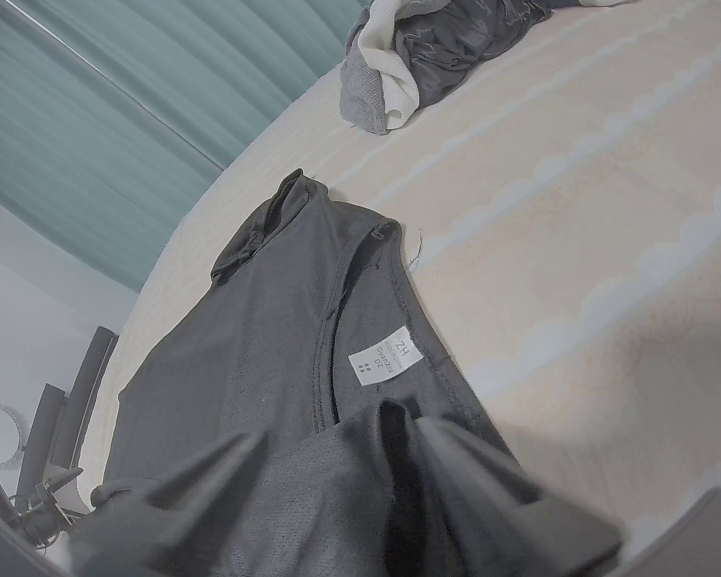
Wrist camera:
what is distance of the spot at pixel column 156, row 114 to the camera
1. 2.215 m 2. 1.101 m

2. 1.101 m

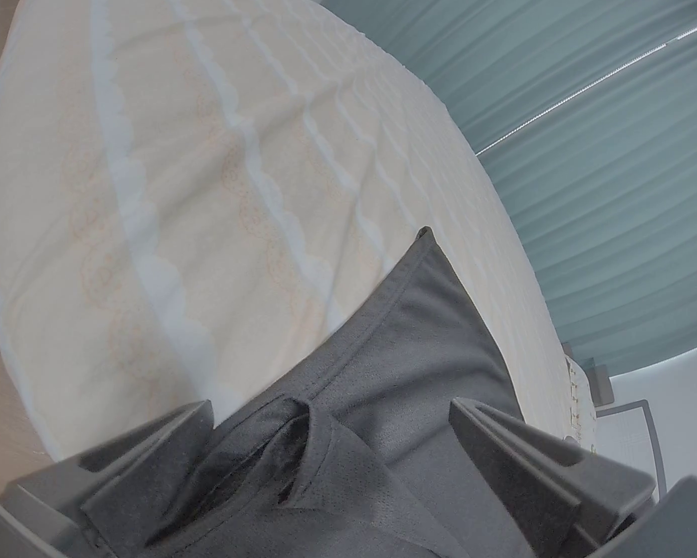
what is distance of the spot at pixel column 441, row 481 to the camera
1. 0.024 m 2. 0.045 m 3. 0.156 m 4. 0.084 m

3. 0.156 m

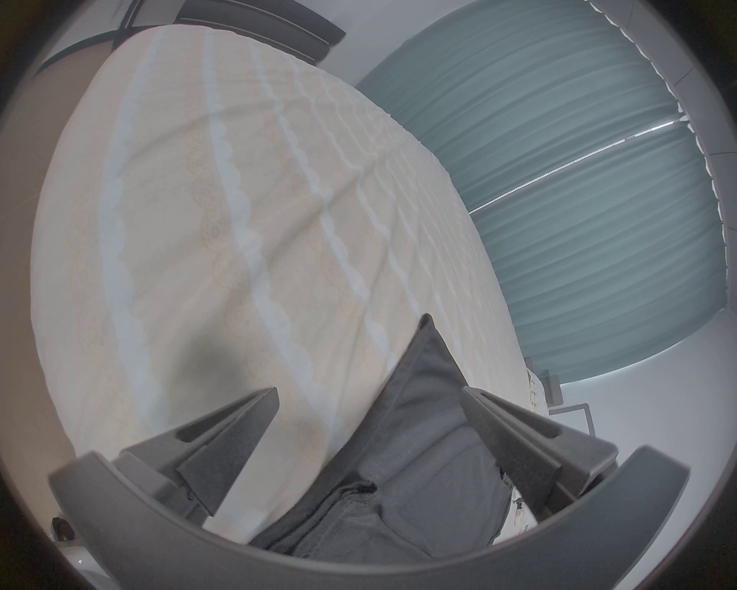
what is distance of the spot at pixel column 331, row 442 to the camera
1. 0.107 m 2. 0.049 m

1. 0.107 m

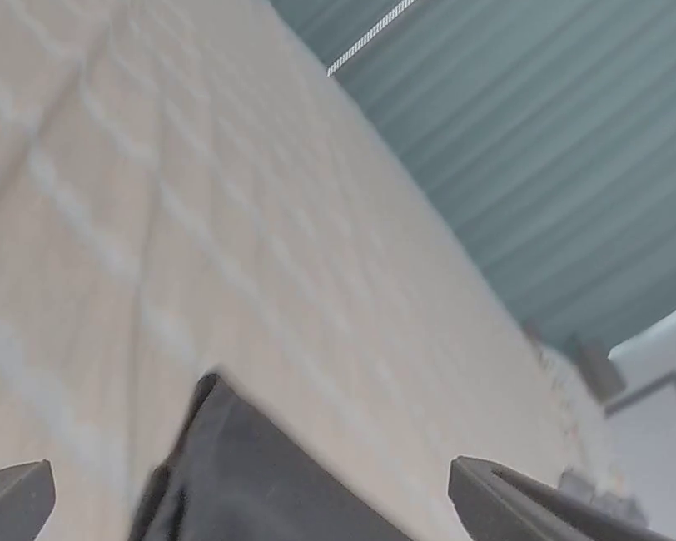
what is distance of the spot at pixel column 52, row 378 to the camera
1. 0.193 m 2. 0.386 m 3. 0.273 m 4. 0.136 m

4. 0.136 m

